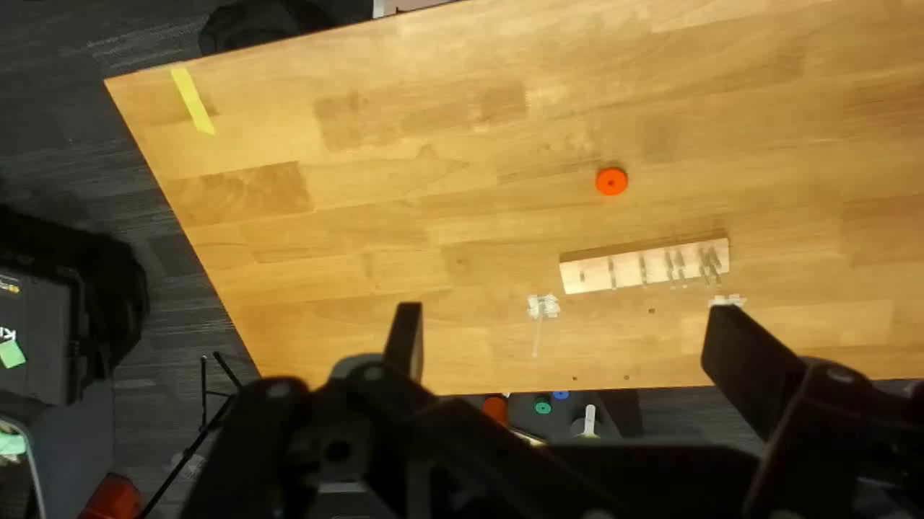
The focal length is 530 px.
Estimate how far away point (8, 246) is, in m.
1.640
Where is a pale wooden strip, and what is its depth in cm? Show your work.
Pixel: (628, 273)
Endpoints: (560, 272), (730, 261)
Apparent size = sqrt((730 - 560)^2 + (272 - 261)^2) = 170 px
Physical size: about 21.9 cm
Depth = focal length * physical size / apparent size = 530 * 21.9 / 170 = 68.3 cm
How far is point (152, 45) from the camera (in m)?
1.450
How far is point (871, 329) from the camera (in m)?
0.725
